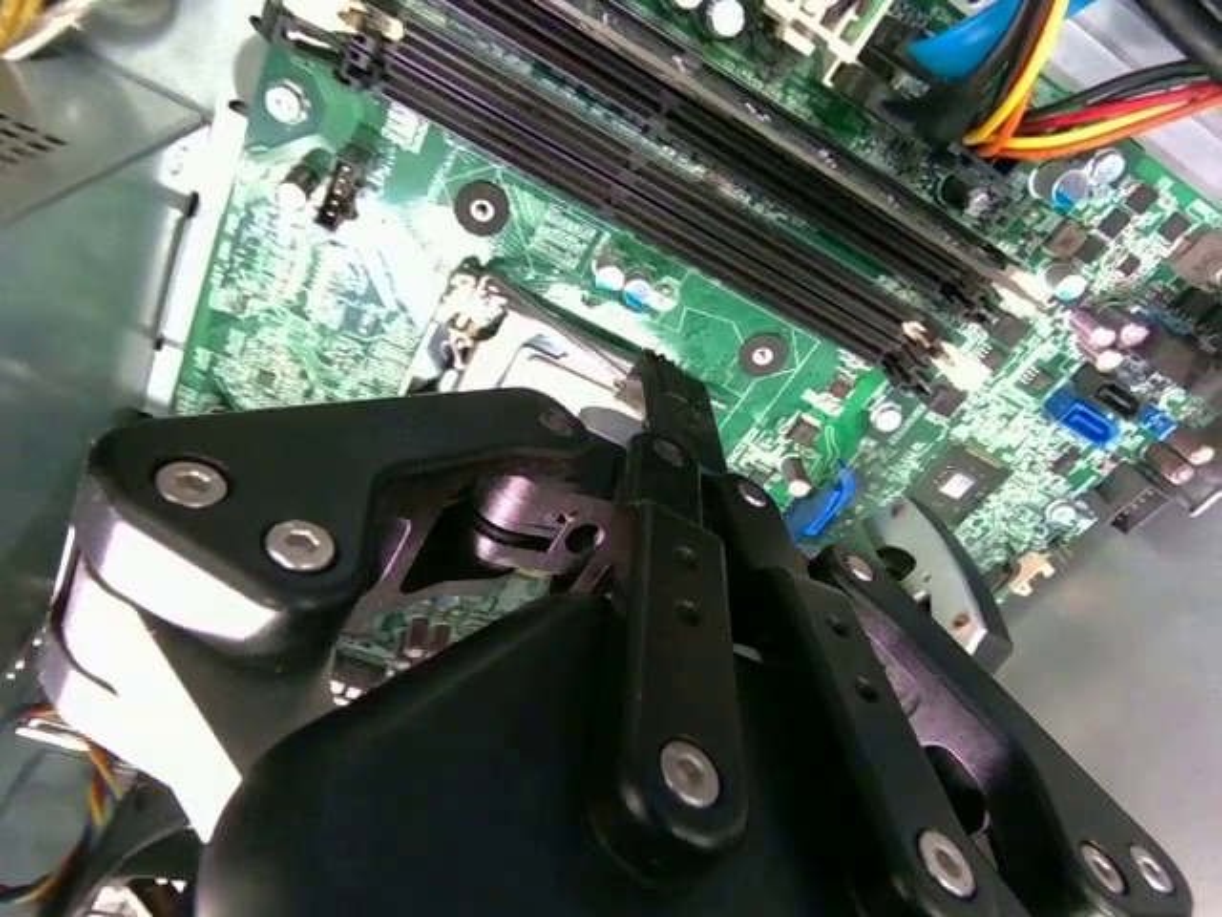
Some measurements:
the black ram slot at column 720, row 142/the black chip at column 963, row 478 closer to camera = the black ram slot
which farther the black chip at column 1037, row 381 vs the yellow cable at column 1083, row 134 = the black chip
